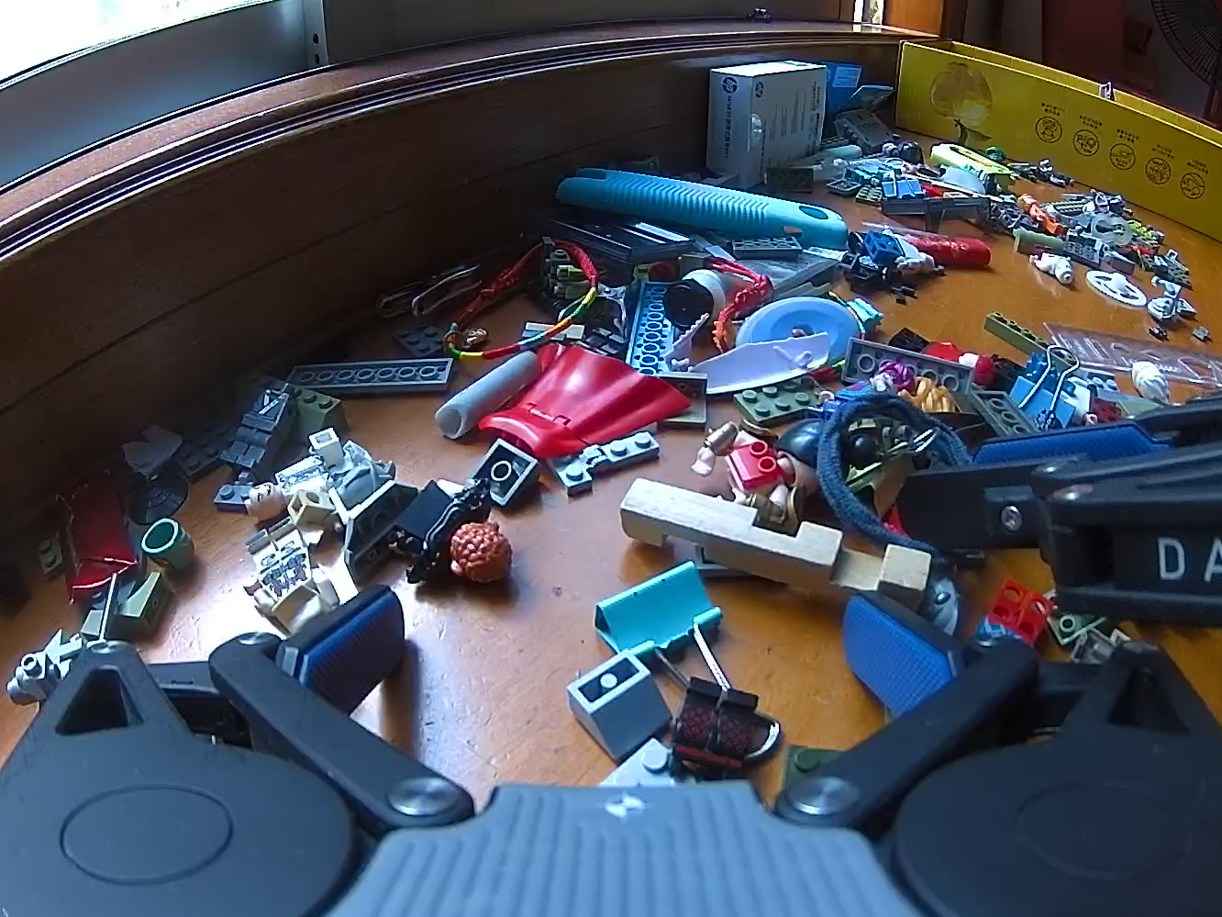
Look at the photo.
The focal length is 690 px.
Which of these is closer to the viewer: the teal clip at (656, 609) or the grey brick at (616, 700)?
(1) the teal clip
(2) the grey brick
2
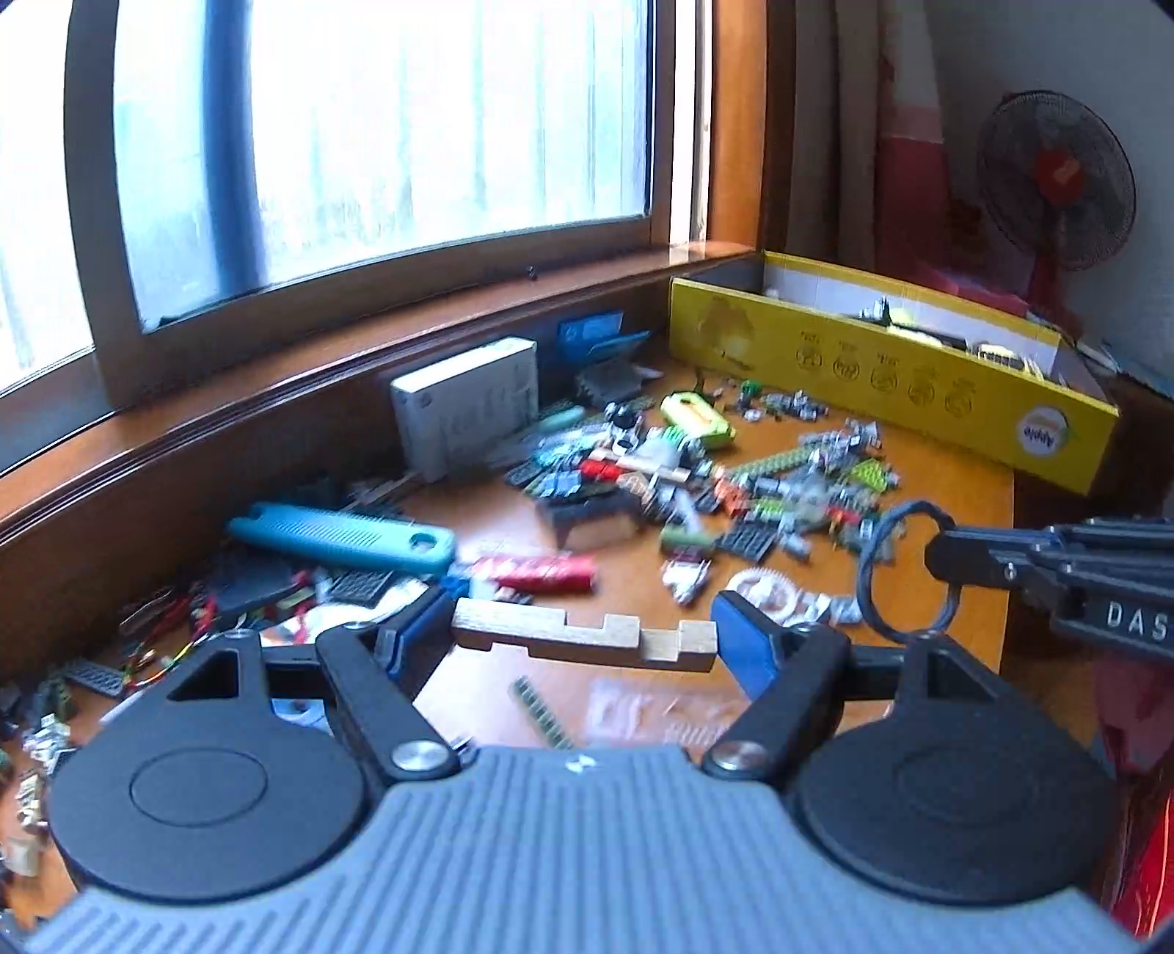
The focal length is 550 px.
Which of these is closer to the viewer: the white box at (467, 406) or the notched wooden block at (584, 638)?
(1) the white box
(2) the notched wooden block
2
